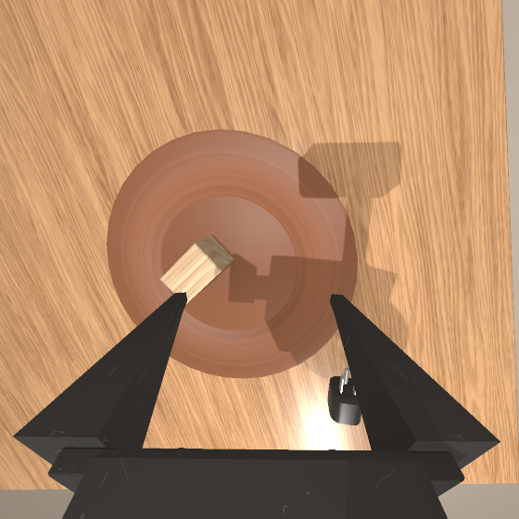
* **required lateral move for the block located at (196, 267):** left
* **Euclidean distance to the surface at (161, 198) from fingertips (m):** 0.143
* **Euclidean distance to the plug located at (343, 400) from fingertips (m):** 0.157
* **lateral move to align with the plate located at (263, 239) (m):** right: 0.004
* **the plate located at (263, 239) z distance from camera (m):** 0.211
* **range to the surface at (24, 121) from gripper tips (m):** 0.291
